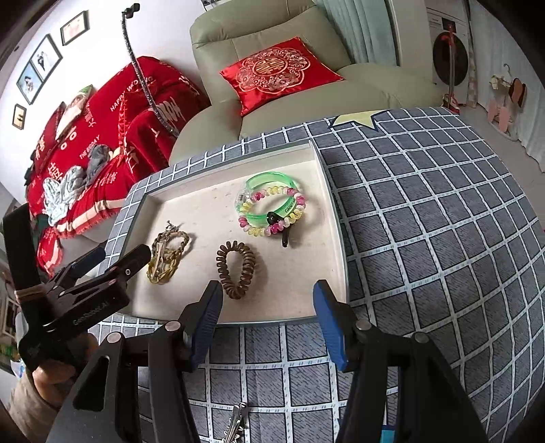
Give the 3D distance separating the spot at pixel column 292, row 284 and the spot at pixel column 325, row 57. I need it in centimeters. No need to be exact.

About 110 centimeters apart.

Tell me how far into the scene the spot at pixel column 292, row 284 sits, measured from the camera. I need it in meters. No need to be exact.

The depth is 0.19 meters.

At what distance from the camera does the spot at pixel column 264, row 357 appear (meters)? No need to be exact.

About 0.16 meters from the camera.

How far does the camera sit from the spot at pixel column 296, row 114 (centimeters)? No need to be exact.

Around 55 centimeters.

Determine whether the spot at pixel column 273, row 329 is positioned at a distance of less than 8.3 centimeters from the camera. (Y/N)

N

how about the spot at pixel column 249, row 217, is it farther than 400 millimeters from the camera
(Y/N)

N

